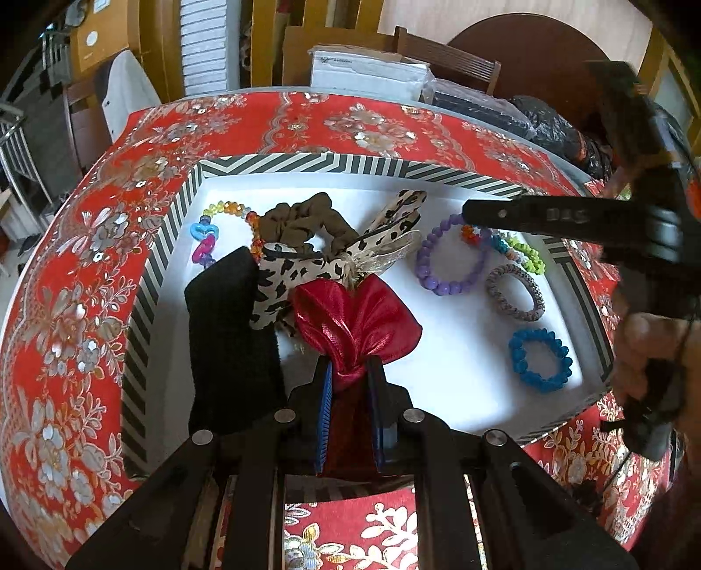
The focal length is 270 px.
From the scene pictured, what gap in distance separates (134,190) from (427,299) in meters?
0.31

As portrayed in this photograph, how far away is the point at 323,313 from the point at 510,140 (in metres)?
0.57

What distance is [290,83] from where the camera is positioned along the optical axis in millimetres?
695

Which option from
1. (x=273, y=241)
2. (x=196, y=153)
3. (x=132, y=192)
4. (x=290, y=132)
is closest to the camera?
(x=273, y=241)

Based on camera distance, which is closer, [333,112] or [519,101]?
[333,112]

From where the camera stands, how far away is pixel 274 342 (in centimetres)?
13.6

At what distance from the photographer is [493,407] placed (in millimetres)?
146

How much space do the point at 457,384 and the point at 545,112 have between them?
0.92 m

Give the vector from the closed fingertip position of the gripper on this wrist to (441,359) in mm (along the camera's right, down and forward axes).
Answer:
(57, 6, 29)

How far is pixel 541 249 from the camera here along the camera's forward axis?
223 millimetres

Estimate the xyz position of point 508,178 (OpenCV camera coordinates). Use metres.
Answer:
(0.232, -0.171, 0.322)

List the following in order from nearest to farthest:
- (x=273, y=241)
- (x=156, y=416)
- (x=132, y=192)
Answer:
(x=156, y=416) → (x=273, y=241) → (x=132, y=192)

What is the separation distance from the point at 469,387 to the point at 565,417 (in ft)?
0.29

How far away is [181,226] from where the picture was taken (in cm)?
15.9

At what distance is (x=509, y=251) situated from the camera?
221 millimetres

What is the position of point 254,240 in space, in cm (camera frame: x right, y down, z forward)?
(-6.9, -3.8, 18.1)

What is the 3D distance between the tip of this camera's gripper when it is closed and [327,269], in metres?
0.05

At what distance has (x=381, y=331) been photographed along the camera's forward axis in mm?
126

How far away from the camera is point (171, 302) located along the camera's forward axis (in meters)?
0.14

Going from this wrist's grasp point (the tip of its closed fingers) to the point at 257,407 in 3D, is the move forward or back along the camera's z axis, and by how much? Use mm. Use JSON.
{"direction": "back", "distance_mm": 26}

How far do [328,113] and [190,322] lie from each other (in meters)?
0.36

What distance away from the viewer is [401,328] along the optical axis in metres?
0.13

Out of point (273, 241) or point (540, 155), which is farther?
point (540, 155)

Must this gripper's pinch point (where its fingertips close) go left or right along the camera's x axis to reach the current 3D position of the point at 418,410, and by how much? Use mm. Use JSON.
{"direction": "right", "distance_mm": 22}

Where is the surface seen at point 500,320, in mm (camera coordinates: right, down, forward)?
(113, 19, 182)

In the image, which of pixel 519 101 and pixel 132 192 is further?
pixel 519 101

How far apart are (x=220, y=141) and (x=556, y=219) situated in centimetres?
34.2
